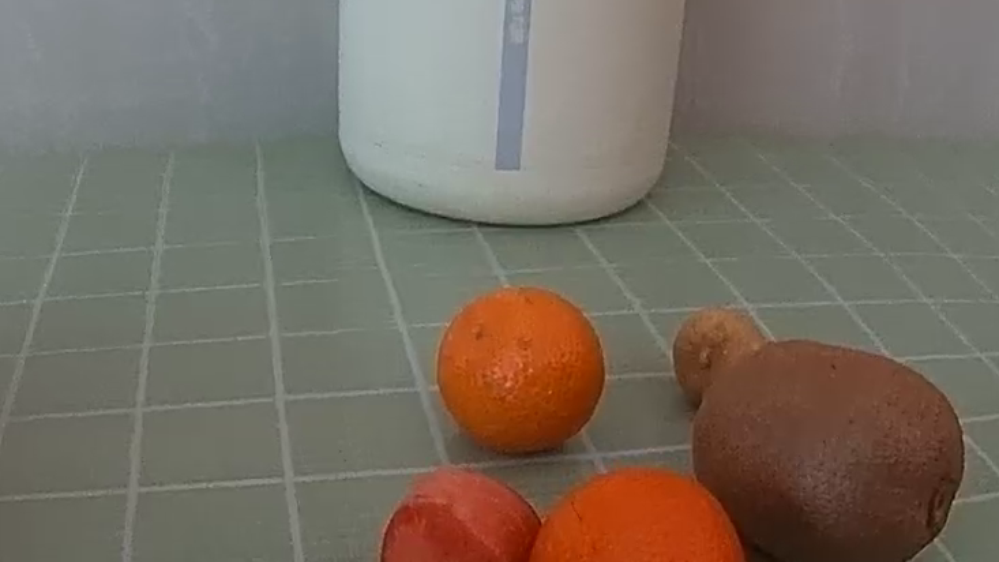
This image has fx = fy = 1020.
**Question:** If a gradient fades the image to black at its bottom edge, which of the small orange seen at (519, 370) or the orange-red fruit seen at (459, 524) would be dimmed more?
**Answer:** the orange-red fruit

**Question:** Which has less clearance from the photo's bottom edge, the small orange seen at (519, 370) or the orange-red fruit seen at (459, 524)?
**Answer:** the orange-red fruit

